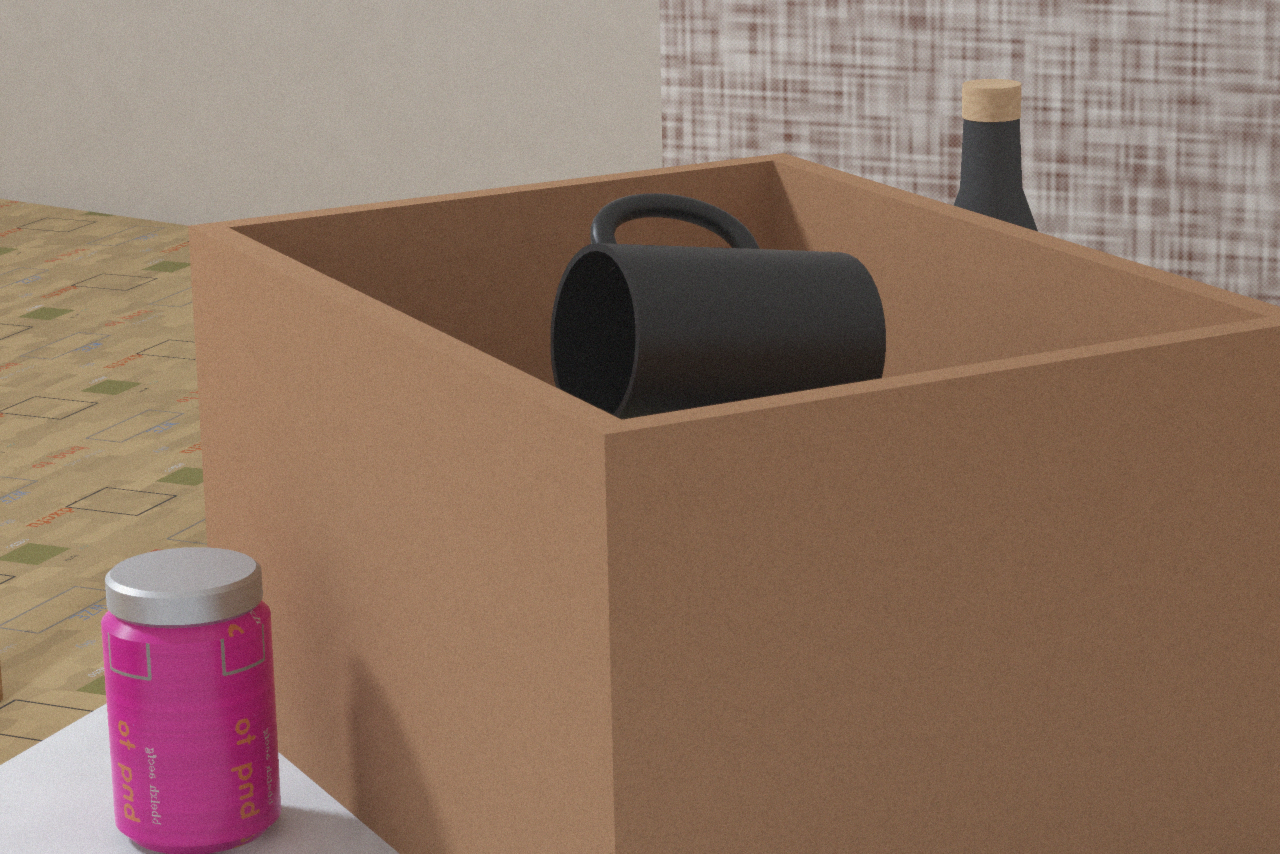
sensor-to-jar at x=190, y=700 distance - 4.3 feet.
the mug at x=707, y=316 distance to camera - 4.2 feet.
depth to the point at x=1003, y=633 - 3.9 feet.
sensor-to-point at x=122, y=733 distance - 4.3 feet.
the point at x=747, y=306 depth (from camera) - 4.2 feet.
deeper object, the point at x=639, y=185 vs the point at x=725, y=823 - The point at x=639, y=185.
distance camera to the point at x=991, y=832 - 4.0 feet.
